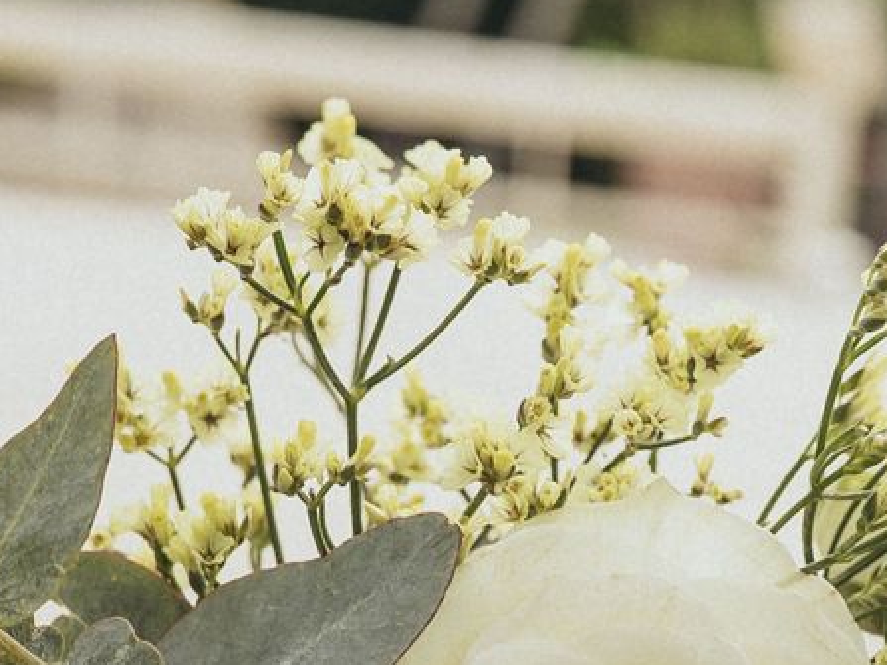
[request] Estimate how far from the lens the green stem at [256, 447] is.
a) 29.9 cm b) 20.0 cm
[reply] a
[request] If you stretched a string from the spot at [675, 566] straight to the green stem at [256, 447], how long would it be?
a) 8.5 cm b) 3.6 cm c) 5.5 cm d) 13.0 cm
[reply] c
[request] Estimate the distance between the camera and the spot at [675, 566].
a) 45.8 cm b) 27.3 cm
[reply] b
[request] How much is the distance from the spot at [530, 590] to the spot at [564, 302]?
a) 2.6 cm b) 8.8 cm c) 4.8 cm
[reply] c
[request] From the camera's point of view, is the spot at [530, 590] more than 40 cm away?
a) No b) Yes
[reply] a
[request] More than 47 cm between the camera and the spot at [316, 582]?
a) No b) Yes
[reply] a
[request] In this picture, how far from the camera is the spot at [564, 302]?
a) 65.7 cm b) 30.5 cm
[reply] b
